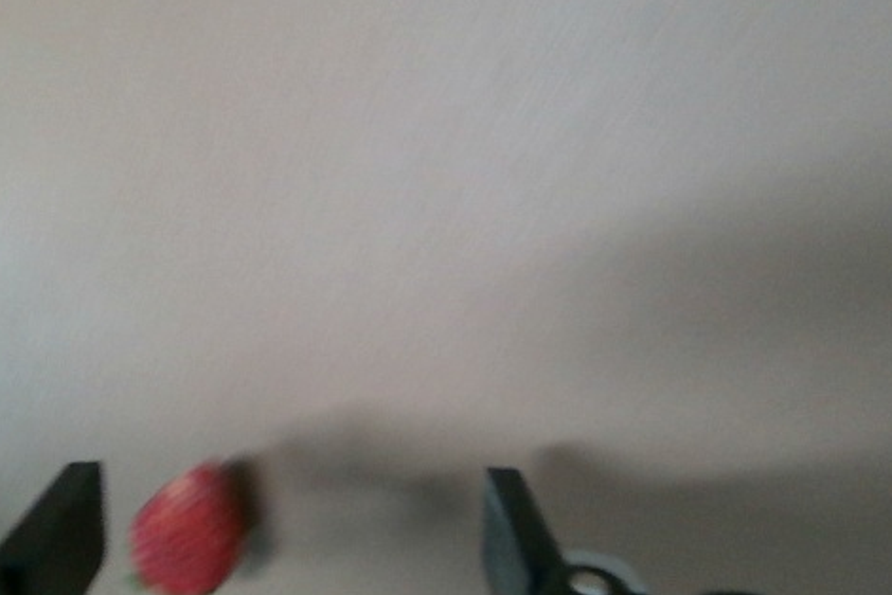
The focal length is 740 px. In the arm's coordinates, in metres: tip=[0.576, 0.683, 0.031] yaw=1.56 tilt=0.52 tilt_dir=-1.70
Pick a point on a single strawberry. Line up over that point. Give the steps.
Single strawberry: pixel (188, 533)
Going straight down, the gripper lands at: (379, 434)
Error right in the image ~ -0.051 m
Error up in the image ~ -0.031 m
Image right, in the arm's axes = (cos(yaw), sin(yaw)) = (cos(1.56), sin(1.56)) = (0.011, 1.000)
Image up, in the arm's axes = (-sin(yaw), cos(yaw)) = (-1.000, 0.011)
Move = error right * image right + error up * image up = -0.051 * (0.011, 1.000) + (-0.031) * (-1.000, 0.011) = (0.030, -0.051) m
Target = tip + move = (0.576, 0.683) + (0.030, -0.051) = (0.606, 0.632) m
Distance to move = sqrt(0.030**2 + (-0.051)**2) = 0.059 m
Lined up before moving (within 0.02 m)? 0.059 >= 0.02, so no
